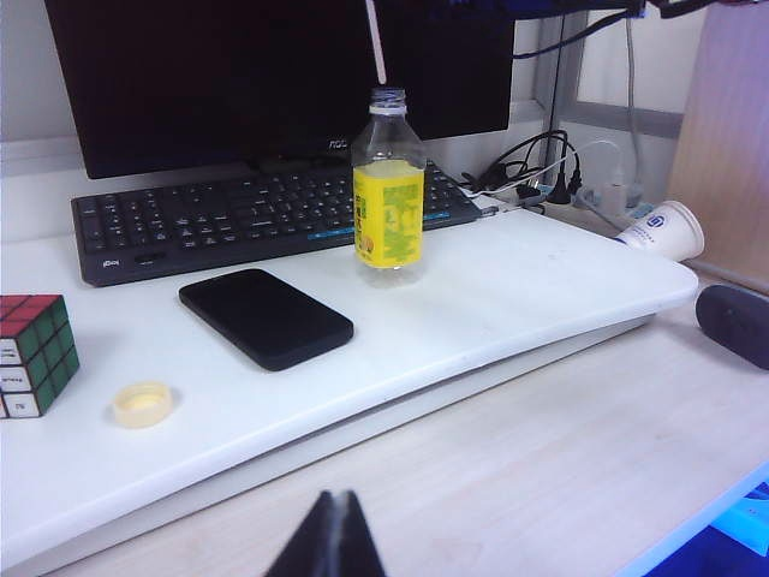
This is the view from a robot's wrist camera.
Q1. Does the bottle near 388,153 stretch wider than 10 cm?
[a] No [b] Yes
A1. [a]

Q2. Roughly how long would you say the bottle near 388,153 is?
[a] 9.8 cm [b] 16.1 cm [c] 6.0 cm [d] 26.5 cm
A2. [b]

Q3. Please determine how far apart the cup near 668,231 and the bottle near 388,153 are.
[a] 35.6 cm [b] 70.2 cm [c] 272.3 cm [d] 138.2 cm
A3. [a]

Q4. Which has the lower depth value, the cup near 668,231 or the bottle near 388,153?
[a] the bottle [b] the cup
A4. [a]

